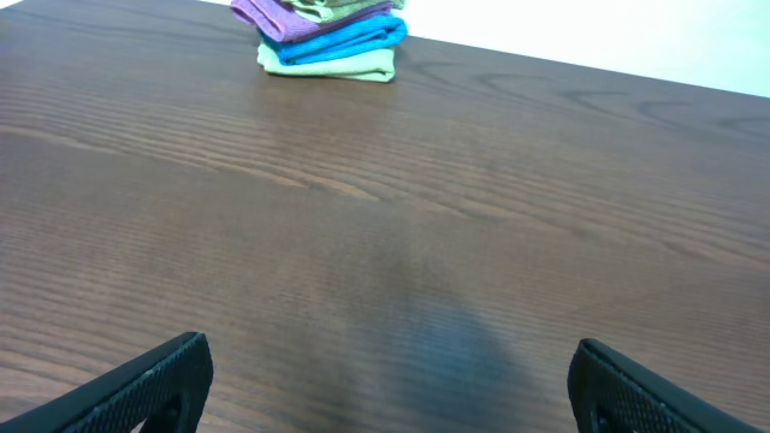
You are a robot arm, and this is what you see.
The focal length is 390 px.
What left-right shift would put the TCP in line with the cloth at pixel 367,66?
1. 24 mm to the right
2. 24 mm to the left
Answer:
2
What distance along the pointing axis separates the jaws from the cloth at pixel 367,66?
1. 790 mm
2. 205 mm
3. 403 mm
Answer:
3
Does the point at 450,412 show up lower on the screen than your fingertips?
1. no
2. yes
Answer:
2
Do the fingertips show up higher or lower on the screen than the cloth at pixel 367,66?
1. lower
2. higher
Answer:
1
